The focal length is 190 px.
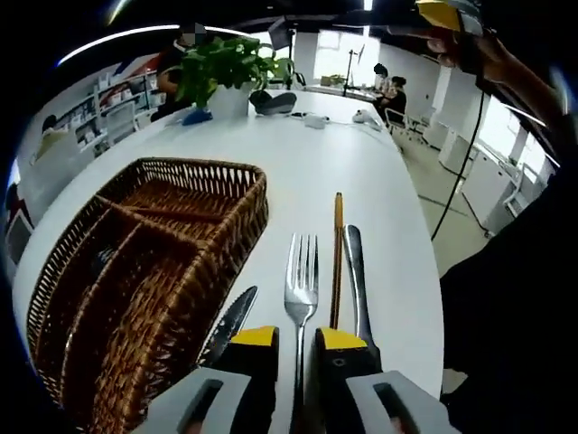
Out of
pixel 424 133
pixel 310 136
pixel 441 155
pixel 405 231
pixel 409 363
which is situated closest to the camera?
pixel 409 363

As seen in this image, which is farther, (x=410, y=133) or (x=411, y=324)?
(x=410, y=133)

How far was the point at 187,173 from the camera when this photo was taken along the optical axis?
0.200 metres

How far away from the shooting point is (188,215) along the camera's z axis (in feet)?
0.618

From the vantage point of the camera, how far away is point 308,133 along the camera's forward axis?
412 mm

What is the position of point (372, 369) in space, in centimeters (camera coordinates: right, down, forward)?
(3.2, 6.0, 6.6)

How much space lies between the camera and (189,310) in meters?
0.094

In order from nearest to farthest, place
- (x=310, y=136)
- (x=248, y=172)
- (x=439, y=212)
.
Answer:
(x=248, y=172) → (x=310, y=136) → (x=439, y=212)

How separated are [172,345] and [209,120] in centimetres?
68.5

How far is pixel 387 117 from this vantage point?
1.981m

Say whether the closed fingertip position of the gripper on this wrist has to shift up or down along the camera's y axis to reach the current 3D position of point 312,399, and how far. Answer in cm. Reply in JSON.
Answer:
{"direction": "down", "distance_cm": 5.7}

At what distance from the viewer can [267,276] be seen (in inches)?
6.13

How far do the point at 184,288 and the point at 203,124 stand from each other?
2.028 ft

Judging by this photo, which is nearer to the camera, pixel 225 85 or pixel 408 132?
pixel 225 85

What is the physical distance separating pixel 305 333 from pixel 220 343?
0.063m

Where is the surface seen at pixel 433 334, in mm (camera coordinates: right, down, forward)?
(117, 86, 122)

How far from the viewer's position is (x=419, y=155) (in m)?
2.489

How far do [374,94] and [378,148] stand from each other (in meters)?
2.840

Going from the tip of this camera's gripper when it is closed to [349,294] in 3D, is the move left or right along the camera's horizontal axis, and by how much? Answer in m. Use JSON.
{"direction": "right", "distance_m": 0.043}

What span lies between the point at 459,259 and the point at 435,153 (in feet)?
9.636

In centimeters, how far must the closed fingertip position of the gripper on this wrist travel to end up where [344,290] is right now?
4.7

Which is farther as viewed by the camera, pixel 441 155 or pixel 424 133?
pixel 424 133

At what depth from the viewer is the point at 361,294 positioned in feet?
0.488

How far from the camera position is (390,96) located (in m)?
1.852

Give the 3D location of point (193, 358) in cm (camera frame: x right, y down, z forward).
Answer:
(-7.6, 8.6, 9.9)

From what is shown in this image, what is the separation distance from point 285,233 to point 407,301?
13.4 cm

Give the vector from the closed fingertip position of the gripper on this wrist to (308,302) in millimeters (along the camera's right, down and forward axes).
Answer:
(8, 1, 18)
